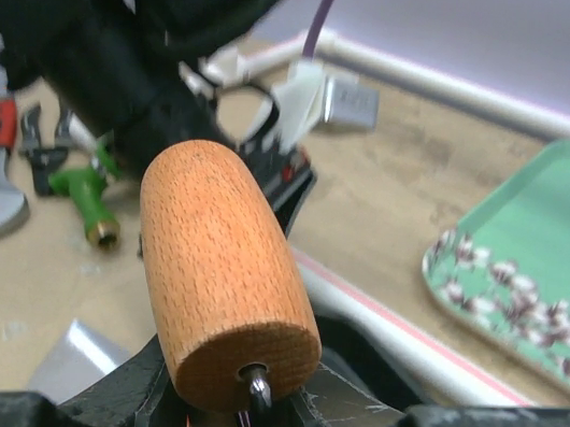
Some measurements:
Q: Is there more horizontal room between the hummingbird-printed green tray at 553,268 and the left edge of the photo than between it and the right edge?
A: Yes
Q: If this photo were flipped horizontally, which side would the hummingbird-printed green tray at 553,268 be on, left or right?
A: Left
